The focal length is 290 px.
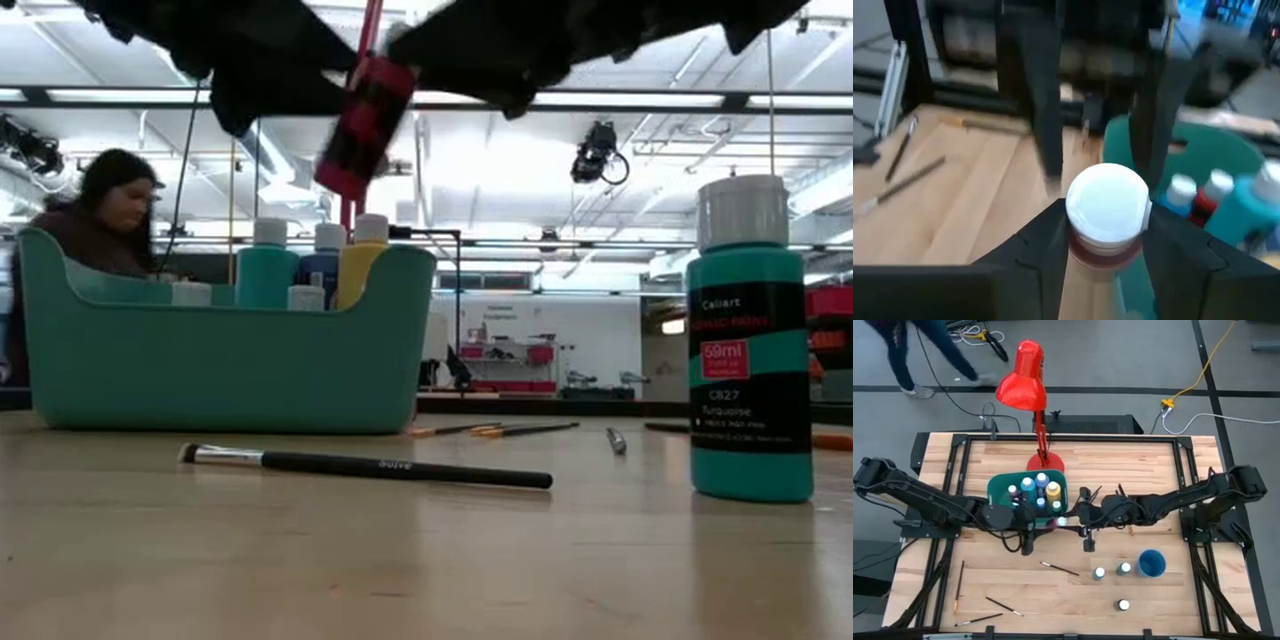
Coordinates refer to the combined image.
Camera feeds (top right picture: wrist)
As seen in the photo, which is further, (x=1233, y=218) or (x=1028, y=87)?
(x=1233, y=218)

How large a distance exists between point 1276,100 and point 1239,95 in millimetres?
444

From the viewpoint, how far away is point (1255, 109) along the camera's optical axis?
2695 mm

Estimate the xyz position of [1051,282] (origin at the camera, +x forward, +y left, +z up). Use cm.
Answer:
(7.2, 0.4, -3.1)

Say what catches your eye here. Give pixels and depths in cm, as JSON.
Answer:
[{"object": "white cap", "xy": [1108, 206], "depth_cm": 8.7}]

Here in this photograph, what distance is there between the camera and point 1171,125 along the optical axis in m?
0.14

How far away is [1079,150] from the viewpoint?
19.27 inches

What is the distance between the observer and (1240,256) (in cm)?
6.1

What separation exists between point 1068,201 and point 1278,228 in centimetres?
20.9

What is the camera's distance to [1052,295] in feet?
0.24

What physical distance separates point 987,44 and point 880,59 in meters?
3.01

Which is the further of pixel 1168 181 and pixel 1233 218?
pixel 1168 181

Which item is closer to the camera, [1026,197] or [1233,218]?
[1233,218]

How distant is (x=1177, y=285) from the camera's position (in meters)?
0.07

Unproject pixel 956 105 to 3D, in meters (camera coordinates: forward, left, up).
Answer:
(0.539, 0.200, 0.100)

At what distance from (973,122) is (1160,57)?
41.6 centimetres

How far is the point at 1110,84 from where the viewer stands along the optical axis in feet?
0.56

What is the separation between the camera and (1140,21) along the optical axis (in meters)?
0.15
